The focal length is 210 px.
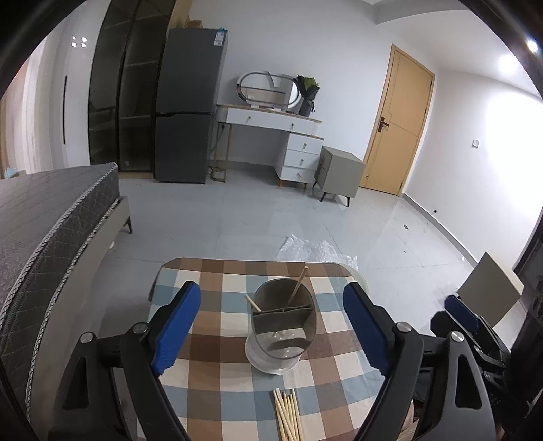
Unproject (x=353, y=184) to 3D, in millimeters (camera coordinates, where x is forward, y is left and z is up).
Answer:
(1838, -779, 449)

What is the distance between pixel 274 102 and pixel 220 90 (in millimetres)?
570

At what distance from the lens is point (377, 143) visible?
91.14 inches

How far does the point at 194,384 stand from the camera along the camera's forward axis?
0.296m

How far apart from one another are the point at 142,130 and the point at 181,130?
0.412m

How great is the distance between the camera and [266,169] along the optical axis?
7.784ft

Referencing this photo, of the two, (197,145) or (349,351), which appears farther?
(197,145)

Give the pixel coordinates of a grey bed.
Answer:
[51,221]

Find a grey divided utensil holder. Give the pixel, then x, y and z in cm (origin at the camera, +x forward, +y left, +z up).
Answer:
(282, 321), at (33.1, -1.9, -15.1)

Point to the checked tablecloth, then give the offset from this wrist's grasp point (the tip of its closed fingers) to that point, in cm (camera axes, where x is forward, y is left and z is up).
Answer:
[210,380], offset (18.2, 11.4, -24.8)

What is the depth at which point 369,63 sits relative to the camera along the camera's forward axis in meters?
1.664

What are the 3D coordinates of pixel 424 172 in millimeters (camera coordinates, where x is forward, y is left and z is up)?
(2369, -2250, 860)

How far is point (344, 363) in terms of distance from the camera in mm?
383

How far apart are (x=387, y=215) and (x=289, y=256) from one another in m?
1.505

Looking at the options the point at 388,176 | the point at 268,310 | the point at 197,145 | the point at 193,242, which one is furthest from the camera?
the point at 388,176

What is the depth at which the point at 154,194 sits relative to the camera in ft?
4.892

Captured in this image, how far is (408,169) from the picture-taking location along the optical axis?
261.4 cm

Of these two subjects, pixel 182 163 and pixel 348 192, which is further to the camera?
pixel 348 192

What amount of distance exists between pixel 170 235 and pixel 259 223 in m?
0.610

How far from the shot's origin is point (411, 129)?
7.279ft
